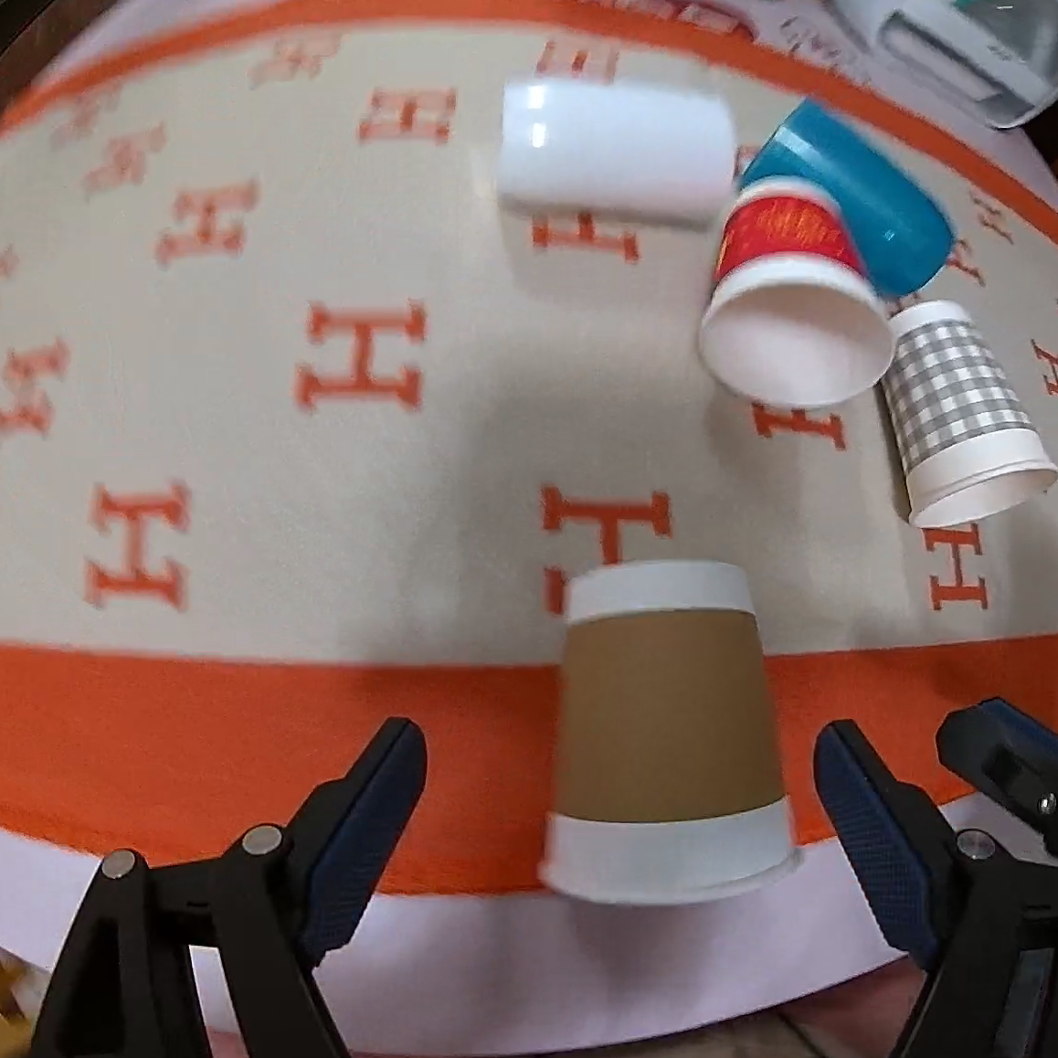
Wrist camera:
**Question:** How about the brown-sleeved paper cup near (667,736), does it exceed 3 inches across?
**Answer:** no

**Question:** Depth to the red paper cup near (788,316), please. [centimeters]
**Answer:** approximately 18 centimeters

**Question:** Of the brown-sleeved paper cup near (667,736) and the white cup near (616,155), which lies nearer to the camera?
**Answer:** the brown-sleeved paper cup

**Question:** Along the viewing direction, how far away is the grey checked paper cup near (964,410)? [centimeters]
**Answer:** approximately 18 centimeters

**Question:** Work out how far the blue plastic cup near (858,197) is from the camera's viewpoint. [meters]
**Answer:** approximately 0.20 meters

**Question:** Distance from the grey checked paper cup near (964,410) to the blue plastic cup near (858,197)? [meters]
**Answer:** approximately 0.11 meters

